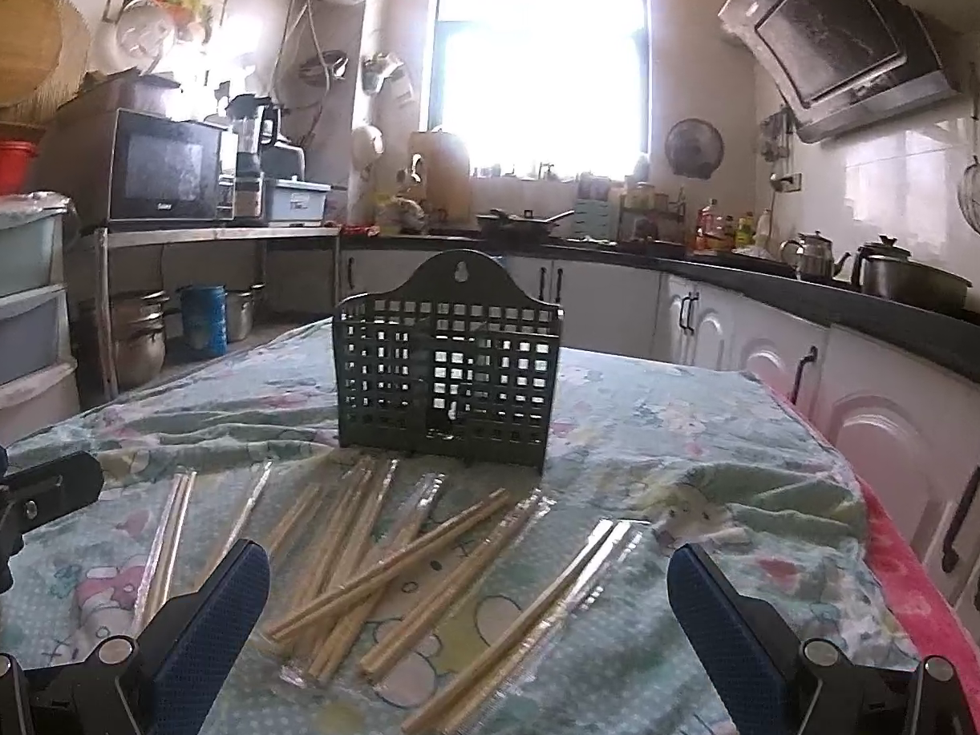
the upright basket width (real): 6.9 inches
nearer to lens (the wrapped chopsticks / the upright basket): the wrapped chopsticks
